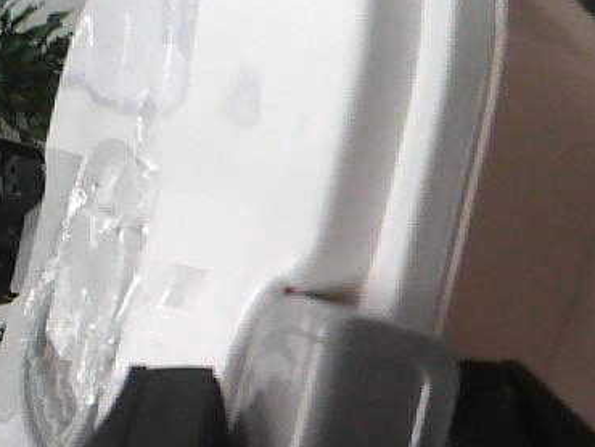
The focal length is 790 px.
Query: From where this photo was taken, how far away is pixel (182, 352)? (Unit: m) Just the number.
Result: 0.133
Query: Depth reading at pixel (77, 306)? (Unit: m) Just the number.
Result: 0.188
Query: What's the straight distance from pixel (357, 404) over to pixel (494, 304)? (Unit: m) Just the number.
Result: 0.042
Query: Estimate the camera's range to pixel (494, 304). (Unit: m) Just the number.
Result: 0.121
Query: Could you tell me how far apart pixel (185, 442) and pixel (57, 299) really are? (Unit: m) Just the number.
Result: 0.127
Query: How far does pixel (557, 95) sit from pixel (182, 352)? (Unit: m) Just the number.
Result: 0.074
